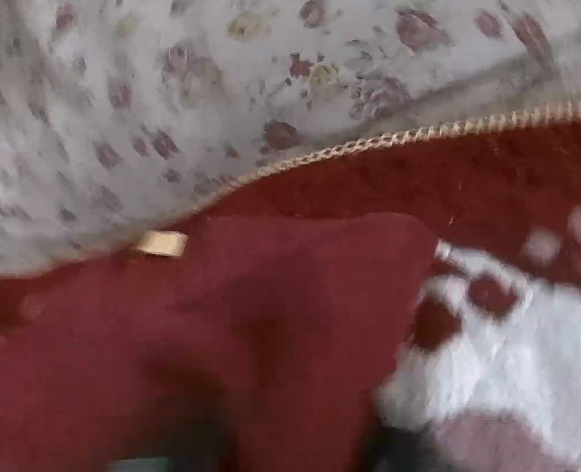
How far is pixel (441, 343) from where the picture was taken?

Somewhere near 120 millimetres.

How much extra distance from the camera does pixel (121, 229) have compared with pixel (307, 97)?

Something like 118 millimetres.

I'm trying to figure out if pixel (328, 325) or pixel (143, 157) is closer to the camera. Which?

Pixel (328, 325), it seems.

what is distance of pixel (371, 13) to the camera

The camera is 178 millimetres from pixel (371, 13).

